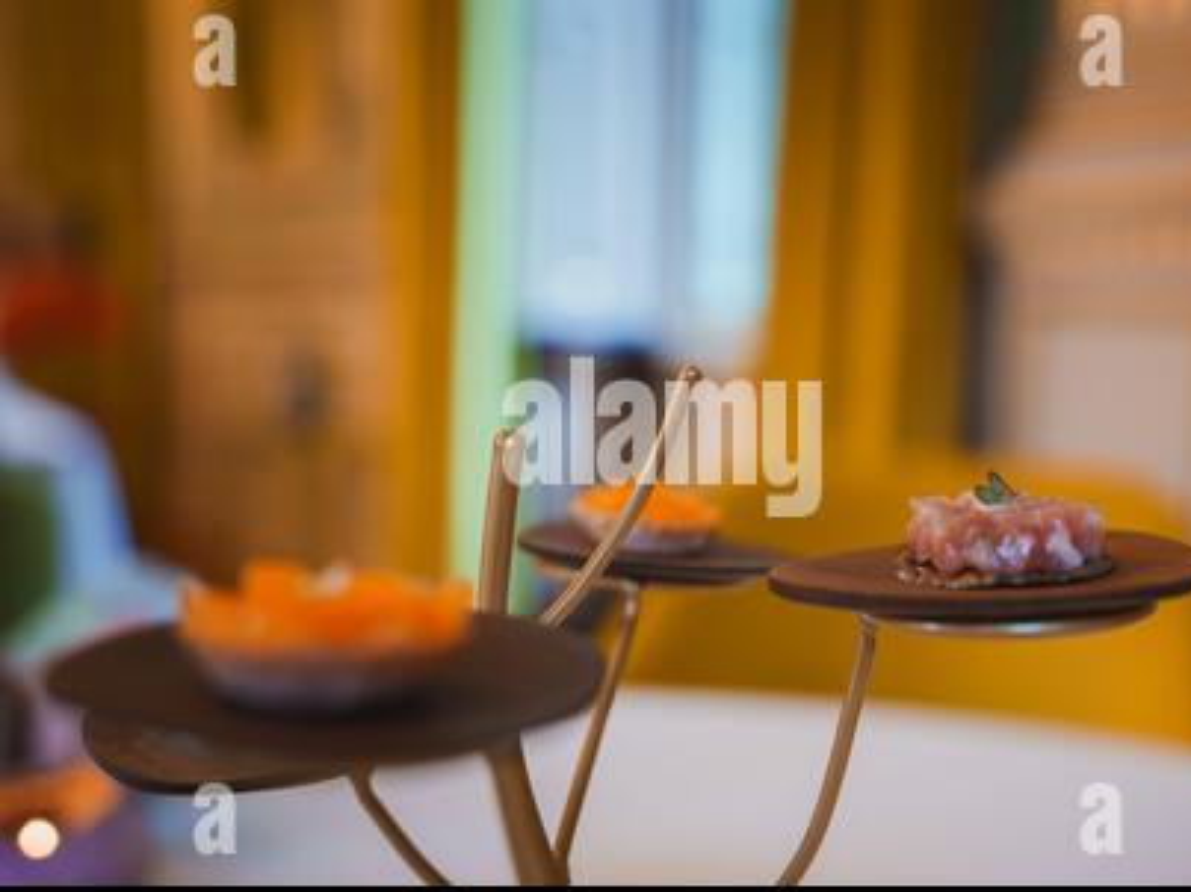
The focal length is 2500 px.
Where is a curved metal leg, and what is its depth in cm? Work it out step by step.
Location: (598, 719)
Opposite edges: (562, 866), (636, 586)
Size in the image = sqrt((636 - 562)**2 + (866 - 586)**2) = 290 px
Actual size ~ 7.7 cm
Depth = focal length * actual size / size in the image = 2500 * 7.7 / 290 = 66.4 cm
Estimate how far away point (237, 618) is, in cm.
46.1
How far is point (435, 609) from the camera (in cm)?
47.1
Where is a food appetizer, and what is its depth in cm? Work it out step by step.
Location: (323, 636)
Opposite edges: (181, 639), (468, 630)
Size in the image = sqrt((468 - 181)**2 + (639 - 630)**2) = 287 px
Actual size ~ 5.3 cm
Depth = focal length * actual size / size in the image = 2500 * 5.3 / 287 = 46.2 cm
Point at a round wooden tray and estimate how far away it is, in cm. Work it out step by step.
Location: (409, 733)
Opposite edges: (60, 698), (592, 692)
Size in the image = sqrt((592 - 60)**2 + (698 - 692)**2) = 532 px
Actual size ~ 9.8 cm
Depth = focal length * actual size / size in the image = 2500 * 9.8 / 532 = 46.1 cm
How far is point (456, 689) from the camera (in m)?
0.471
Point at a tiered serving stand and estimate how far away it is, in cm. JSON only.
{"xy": [554, 671], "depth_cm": 47.4}
